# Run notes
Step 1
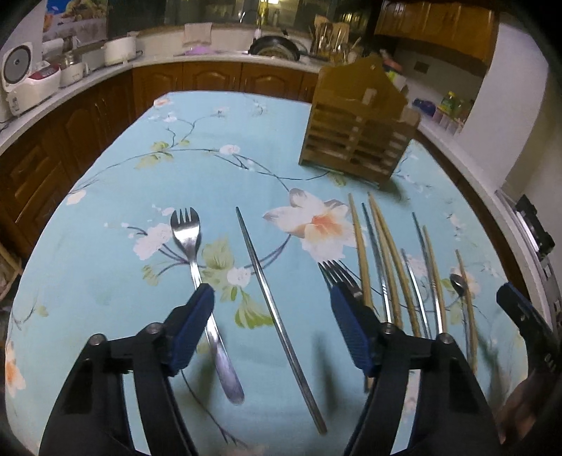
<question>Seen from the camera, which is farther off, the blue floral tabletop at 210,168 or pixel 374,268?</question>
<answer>The blue floral tabletop at 210,168 is more distant.</answer>
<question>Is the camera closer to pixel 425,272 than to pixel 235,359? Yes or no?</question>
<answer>no</answer>
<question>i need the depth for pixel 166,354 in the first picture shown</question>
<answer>The depth is 6.4 cm.</answer>
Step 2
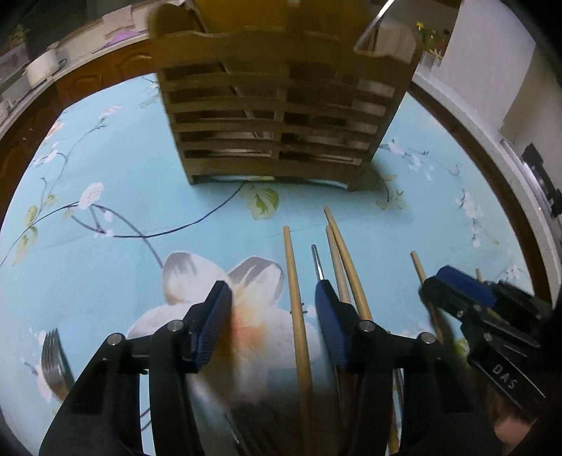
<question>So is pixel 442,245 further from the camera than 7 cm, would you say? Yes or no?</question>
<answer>yes</answer>
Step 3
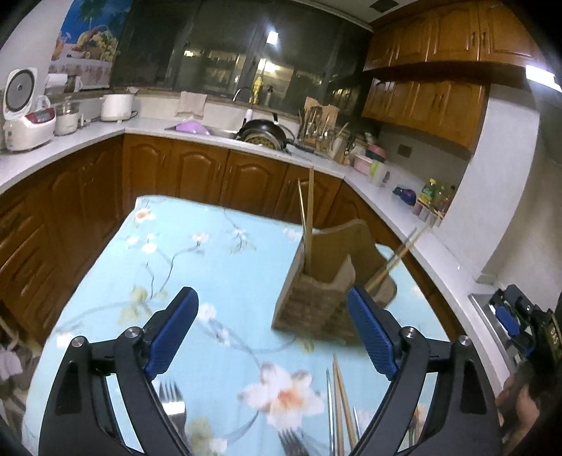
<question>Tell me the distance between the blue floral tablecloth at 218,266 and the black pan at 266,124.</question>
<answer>roughly 110.5 cm</answer>
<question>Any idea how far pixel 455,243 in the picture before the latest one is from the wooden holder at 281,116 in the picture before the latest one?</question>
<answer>Approximately 19.4 cm.</answer>
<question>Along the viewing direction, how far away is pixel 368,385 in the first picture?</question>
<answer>Maybe 12.7 cm.</answer>
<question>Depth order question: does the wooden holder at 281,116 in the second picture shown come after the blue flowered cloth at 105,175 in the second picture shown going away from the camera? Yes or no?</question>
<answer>no</answer>
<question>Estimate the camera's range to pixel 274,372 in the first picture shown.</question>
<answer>I'd estimate 13.0 cm.</answer>
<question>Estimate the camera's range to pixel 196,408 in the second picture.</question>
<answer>Around 8.6 cm.</answer>
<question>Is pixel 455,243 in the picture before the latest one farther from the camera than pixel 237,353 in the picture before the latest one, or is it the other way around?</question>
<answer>It's pixel 455,243 in the picture before the latest one.</answer>
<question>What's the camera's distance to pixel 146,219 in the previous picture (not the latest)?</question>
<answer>I'd say 14.2 cm.</answer>
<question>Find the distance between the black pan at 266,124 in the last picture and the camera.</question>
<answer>122.5 cm from the camera.</answer>
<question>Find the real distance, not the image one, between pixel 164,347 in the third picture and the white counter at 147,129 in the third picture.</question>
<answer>137.2 cm or so.</answer>
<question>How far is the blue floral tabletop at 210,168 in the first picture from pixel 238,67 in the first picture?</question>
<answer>Around 109.0 cm, point to point.</answer>
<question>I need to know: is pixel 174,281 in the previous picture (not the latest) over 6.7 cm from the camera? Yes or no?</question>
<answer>yes</answer>
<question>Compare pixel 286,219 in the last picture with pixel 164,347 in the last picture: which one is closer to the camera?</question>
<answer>The nearer one is pixel 164,347 in the last picture.</answer>
